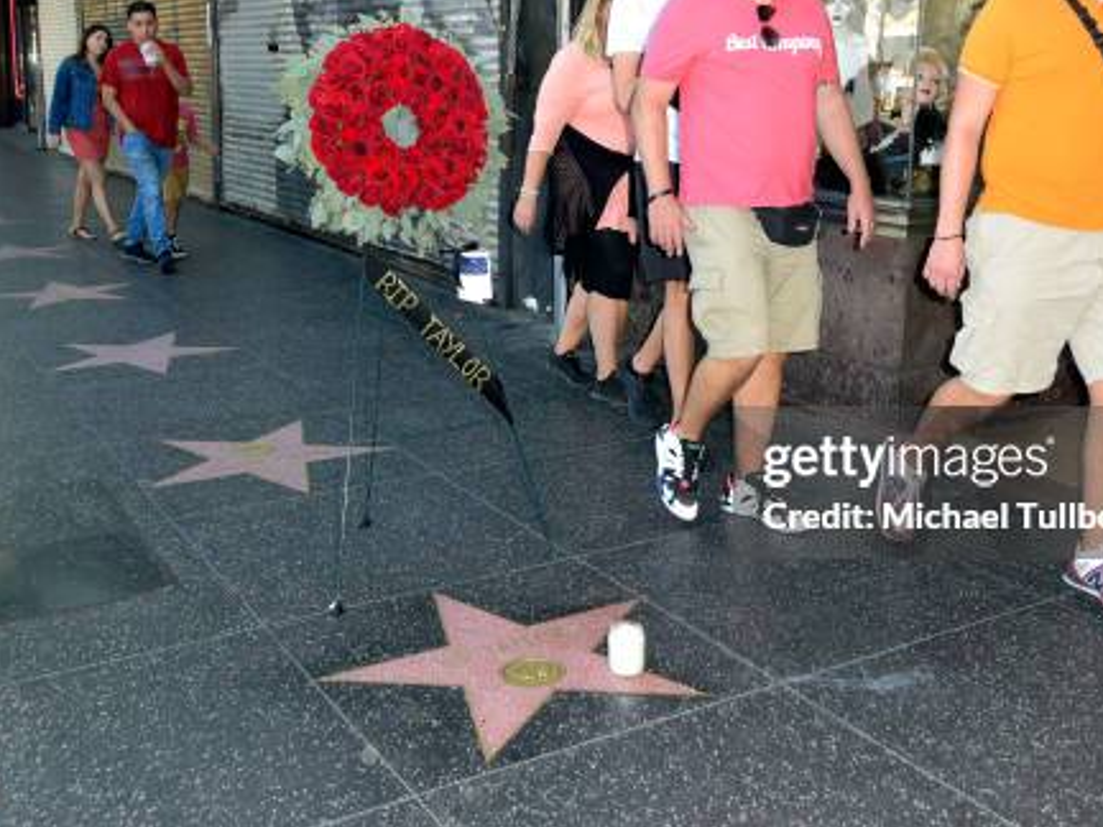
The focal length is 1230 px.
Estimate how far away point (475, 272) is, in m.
5.64
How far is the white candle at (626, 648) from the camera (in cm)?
316.6
